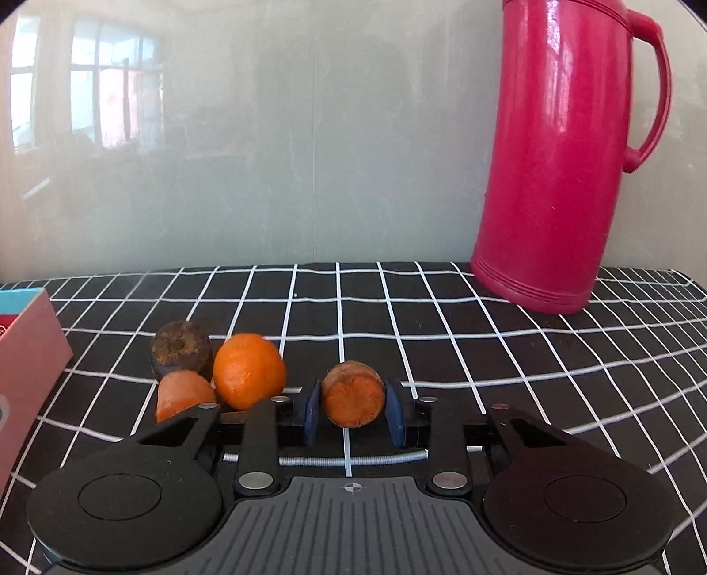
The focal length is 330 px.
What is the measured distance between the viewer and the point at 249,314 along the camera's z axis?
0.787 ft

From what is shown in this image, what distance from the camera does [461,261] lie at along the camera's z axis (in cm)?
35.9

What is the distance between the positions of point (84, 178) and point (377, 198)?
0.345 metres

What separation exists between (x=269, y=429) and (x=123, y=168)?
347 mm

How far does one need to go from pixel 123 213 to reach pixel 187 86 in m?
0.158

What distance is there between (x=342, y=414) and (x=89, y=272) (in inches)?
15.70

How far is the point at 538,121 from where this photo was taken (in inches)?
7.86

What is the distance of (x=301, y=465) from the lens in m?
0.141

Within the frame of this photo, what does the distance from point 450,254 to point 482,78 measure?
0.200 meters

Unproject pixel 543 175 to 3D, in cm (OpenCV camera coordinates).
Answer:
(15.1, -10.4, 21.7)

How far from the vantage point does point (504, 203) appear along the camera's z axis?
0.255 m

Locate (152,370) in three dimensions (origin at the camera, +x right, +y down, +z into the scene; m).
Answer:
(-0.130, 0.042, 0.181)

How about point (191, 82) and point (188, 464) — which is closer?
point (188, 464)

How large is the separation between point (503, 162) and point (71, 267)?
0.517 meters

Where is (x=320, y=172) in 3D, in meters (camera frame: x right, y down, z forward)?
(-0.033, -0.129, 0.302)

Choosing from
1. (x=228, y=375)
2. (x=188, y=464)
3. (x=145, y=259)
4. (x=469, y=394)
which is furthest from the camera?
(x=145, y=259)

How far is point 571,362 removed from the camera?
0.201 metres

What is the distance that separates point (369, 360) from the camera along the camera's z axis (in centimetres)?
20.3

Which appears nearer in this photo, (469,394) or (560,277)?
(469,394)

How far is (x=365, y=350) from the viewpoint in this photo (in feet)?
0.691

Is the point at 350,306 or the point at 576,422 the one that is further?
the point at 350,306

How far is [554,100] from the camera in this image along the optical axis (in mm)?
183

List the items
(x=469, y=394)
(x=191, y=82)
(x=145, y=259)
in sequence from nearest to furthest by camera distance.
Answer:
(x=469, y=394), (x=191, y=82), (x=145, y=259)
